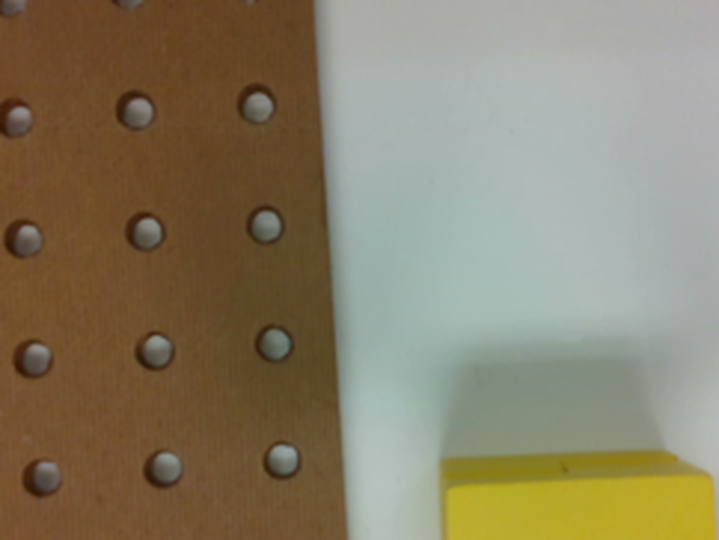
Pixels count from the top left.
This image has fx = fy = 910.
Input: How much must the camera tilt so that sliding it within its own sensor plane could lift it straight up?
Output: 86 deg
